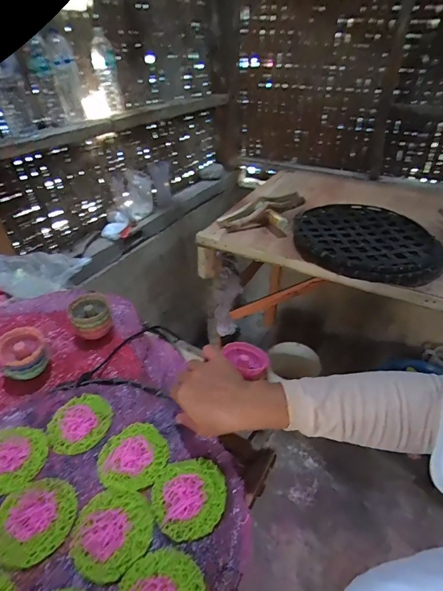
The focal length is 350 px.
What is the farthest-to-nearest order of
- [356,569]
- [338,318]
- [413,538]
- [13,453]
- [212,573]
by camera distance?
1. [338,318]
2. [413,538]
3. [356,569]
4. [13,453]
5. [212,573]

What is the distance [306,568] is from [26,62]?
5.560 ft

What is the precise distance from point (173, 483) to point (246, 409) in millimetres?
123

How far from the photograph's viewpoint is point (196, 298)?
161.0 centimetres

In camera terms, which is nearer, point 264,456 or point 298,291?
point 264,456

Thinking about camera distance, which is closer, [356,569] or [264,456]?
[264,456]

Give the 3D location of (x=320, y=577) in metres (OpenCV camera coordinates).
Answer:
(0.303, 0.866, 1.071)

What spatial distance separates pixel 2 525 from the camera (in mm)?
352

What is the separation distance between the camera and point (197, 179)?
1611 mm

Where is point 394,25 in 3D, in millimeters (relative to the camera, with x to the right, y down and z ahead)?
(526, -822, 1063)

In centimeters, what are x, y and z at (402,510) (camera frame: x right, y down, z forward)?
(67.6, 80.0, 129.9)

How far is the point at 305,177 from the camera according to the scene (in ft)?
4.668

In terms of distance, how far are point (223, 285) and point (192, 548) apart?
0.895 m

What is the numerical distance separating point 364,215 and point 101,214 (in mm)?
872

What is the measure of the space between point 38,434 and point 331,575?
1.092 m

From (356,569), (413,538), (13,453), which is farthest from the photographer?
(413,538)

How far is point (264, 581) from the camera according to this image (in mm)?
1154

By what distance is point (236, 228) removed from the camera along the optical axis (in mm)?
1038

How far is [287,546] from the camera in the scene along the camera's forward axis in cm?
120.3

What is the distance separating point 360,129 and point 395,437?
132.8 cm

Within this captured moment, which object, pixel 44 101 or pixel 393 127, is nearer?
pixel 44 101

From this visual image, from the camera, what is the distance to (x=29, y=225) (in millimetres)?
1034

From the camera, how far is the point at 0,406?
479mm
